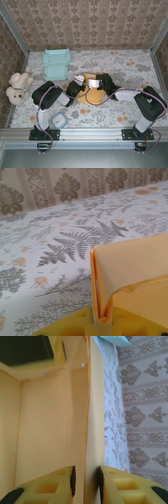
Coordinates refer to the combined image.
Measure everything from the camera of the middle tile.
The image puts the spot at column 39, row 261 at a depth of 24.4 centimetres.
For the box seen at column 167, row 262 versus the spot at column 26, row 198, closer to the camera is the box seen at column 167, row 262.
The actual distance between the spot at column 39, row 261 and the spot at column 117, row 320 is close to 18.9 centimetres.
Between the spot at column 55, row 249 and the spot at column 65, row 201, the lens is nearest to the spot at column 55, row 249.
